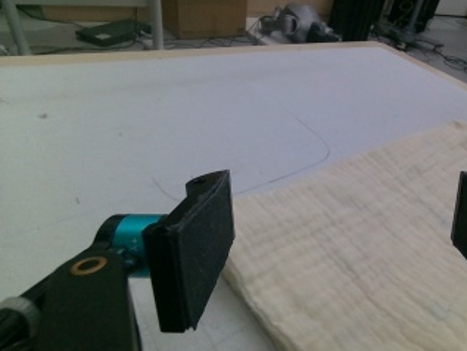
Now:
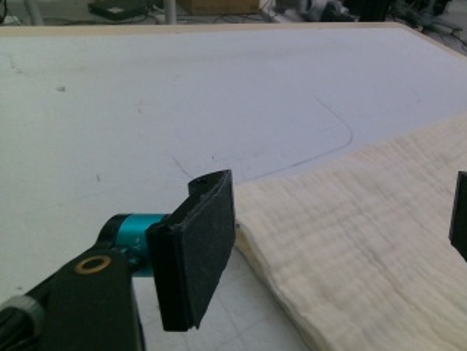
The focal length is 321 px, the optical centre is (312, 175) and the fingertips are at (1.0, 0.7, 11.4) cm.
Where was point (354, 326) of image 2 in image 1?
[325, 333]
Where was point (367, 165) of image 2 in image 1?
[341, 179]
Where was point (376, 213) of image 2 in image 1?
[349, 224]
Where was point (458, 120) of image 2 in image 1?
[432, 132]
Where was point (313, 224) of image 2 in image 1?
[286, 237]
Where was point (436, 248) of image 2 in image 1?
[408, 256]
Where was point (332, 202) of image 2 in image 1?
[305, 215]
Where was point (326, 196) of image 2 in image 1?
[300, 210]
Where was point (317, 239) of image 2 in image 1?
[291, 251]
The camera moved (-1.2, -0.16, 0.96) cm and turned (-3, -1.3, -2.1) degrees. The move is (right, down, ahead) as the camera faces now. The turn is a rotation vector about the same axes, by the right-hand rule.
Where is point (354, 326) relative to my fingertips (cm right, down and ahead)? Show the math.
Same point in image 1: (325, 333)
Lens distortion: small
Corrected for the turn = (325, 333) rotated by (3, 1.3, 2.1) degrees = (327, 313)
Parallax in x = 327 - 354 = -27 px
Pixels from centre = 327 - 312 = 15 px
Depth = (focal length * move right - pixels from centre * move ahead) / parallax = (321 * (-1.2) - 15 * 0.96) / (-27) = (-385.2 - 14.4) / (-27) = -399.6 / (-27) = 14.8 cm
Right of the camera = (x - centre x) * depth / focal length = (354 - 312) * 14.8 / 321 = 1.9 cm
Down from the camera = (y - centre y) * depth / focal length = (326 - 175) * 14.8 / 321 = 7.0 cm
Offset = (right, down, depth) - fingertips = (1.9, 7.0, 14.8) - (1.0, 0.7, 11.4) = (0.9, 6.3, 3.4) cm
Between the fingers? no
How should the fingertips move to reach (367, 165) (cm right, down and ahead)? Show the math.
Same point in image 1: (341, 179)
Lens distortion: small
Corrected for the turn = (341, 179) rotated by (3, 1.3, 2.1) degrees = (349, 163)
Parallax in x = 349 - 367 = -18 px
Pixels from centre = 349 - 312 = 37 px
Depth = (focal length * move right - pixels from centre * move ahead) / parallax = (321 * (-1.2) - 37 * 0.96) / (-18) = (-385.2 - 35.52) / (-18) = -420.72 / (-18) = 23.4 cm
Right of the camera = (x - centre x) * depth / focal length = (367 - 312) * 23.4 / 321 = 4.0 cm
Down from the camera = (y - centre y) * depth / focal length = (165 - 175) * 23.4 / 321 = -0.7 cm
Offset = (right, down, depth) - fingertips = (4.0, -0.7, 23.4) - (1.0, 0.7, 11.4) = (3.0, -1.4, 12.0) cm
Between the fingers? no
